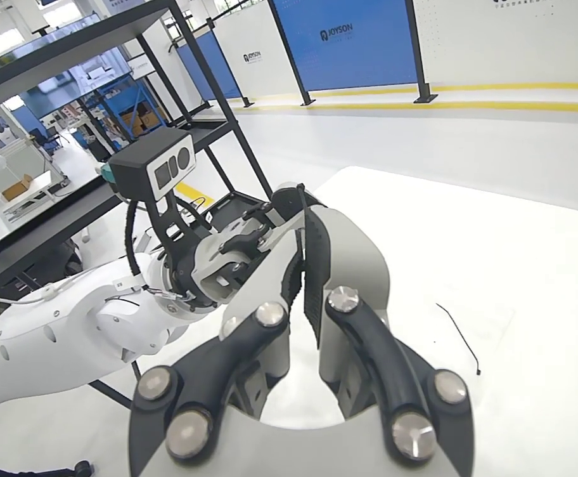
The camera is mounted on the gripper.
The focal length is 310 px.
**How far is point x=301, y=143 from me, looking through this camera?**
approx. 272.3 centimetres

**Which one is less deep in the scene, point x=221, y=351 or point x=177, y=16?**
point x=221, y=351

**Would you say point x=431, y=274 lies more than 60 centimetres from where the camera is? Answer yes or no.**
no

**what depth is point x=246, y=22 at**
approx. 350.7 centimetres

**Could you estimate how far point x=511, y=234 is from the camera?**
approx. 41.2 centimetres

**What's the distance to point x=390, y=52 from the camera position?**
approx. 243.2 centimetres

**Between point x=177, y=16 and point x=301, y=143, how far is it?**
approx. 199.2 centimetres

